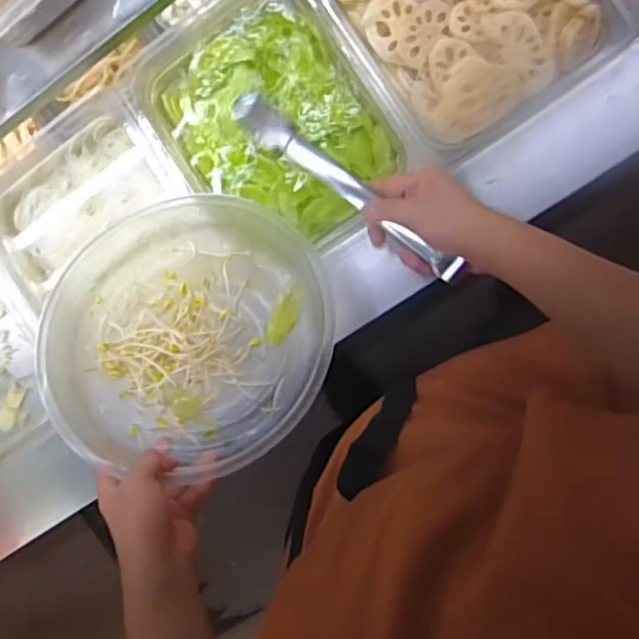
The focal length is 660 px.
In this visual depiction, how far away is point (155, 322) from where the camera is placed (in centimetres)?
71.0

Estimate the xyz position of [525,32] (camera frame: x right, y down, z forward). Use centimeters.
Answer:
(22.8, -31.7, 72.9)

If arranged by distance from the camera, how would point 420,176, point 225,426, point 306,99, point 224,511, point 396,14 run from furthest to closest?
1. point 224,511
2. point 306,99
3. point 396,14
4. point 225,426
5. point 420,176

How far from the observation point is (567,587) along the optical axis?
262 mm

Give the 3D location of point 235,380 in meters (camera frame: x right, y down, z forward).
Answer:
(-0.087, 0.063, 0.685)

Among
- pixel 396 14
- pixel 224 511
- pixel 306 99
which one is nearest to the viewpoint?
pixel 396 14

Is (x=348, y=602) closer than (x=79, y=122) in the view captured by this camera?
Yes

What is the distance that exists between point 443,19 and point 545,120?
0.17 m

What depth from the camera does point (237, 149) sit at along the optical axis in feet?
2.75

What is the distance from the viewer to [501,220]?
1.857 ft

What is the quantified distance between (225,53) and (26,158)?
0.31 metres

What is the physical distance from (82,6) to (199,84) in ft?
0.71

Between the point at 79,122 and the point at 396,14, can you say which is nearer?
the point at 396,14

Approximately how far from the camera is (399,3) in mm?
748

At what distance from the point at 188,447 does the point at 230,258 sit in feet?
0.69

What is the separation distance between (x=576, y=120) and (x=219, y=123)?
1.415 ft

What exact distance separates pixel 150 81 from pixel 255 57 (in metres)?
0.14

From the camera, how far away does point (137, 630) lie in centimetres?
51.9

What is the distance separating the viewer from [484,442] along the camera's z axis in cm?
46.0

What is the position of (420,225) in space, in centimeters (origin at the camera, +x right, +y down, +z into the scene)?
(9.2, -8.6, 60.3)

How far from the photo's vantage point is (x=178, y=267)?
0.75 meters

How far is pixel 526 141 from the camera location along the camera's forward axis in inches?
31.19

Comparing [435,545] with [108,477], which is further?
[108,477]
